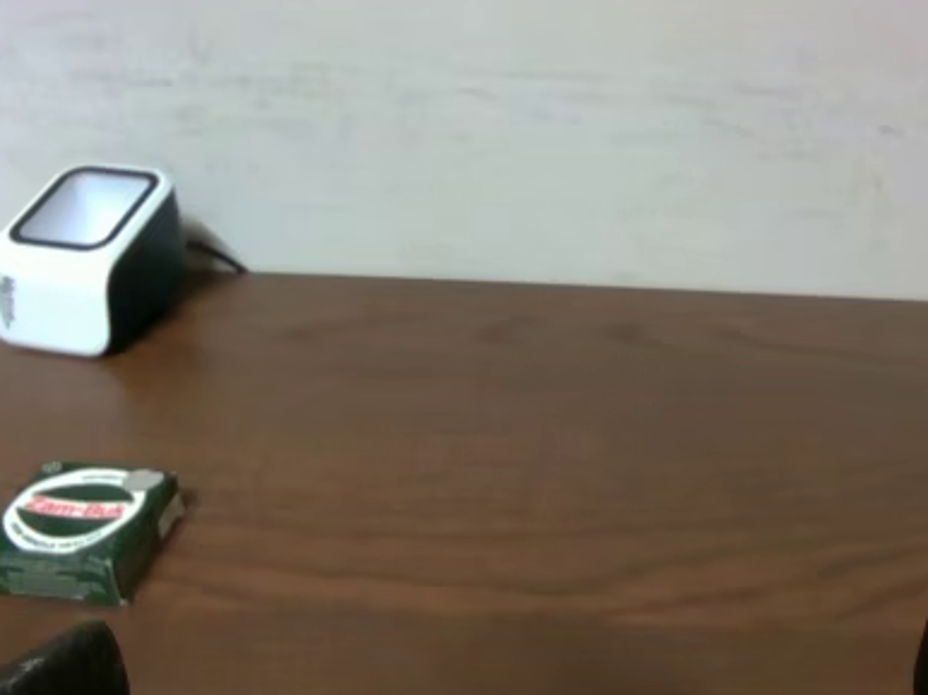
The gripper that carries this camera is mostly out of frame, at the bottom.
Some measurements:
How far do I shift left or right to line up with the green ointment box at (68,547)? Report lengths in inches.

6.9 inches left.

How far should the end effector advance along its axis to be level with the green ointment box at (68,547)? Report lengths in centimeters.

18.6 centimeters.

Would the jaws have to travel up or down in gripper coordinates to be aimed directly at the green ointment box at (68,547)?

Down.

